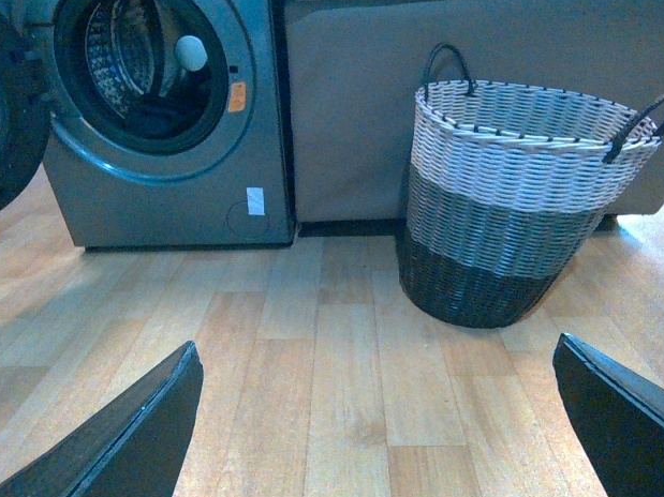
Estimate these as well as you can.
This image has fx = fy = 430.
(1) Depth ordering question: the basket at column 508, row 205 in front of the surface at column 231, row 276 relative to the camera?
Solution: yes
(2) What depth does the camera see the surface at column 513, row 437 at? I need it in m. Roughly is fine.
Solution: 0.67 m
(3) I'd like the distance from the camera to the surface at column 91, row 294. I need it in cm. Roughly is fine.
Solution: 101 cm
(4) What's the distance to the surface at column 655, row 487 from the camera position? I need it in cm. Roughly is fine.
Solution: 7 cm
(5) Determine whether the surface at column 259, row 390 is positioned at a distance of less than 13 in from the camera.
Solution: no
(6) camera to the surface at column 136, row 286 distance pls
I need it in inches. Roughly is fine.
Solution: 41 in
